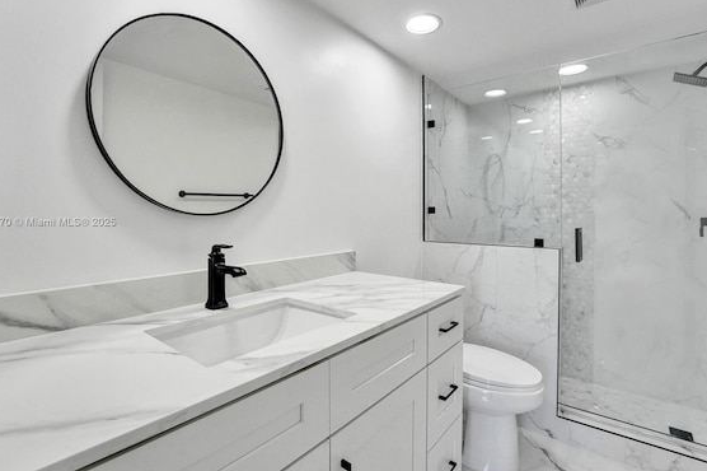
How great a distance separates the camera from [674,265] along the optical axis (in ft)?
6.61

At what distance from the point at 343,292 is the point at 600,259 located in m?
1.76

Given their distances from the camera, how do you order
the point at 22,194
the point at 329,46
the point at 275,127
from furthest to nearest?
the point at 329,46, the point at 275,127, the point at 22,194

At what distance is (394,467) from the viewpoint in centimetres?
113

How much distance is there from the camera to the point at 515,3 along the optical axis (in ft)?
5.33

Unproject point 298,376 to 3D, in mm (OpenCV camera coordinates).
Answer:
(-118, 301, 796)

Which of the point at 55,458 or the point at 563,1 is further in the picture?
the point at 563,1

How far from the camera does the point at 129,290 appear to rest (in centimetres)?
107

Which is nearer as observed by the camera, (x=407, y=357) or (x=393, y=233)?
(x=407, y=357)

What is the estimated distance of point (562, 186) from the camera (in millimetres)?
2178

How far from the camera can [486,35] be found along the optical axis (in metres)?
1.91

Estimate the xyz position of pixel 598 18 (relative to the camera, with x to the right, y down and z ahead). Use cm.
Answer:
(122, -108, 174)

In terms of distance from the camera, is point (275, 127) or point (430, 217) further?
point (430, 217)

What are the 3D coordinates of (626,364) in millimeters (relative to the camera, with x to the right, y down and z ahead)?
(1640, 772, 2179)

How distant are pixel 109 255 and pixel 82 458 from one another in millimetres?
704

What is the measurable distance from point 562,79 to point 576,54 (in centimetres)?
16

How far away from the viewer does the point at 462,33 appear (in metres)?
1.90

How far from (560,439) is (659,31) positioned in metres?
2.26

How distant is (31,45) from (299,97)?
88cm

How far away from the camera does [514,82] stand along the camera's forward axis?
7.56ft

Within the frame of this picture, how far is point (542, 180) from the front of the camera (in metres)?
2.24

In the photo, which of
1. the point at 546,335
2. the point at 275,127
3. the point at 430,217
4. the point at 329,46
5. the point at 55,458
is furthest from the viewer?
the point at 430,217

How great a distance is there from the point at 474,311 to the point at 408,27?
1677mm
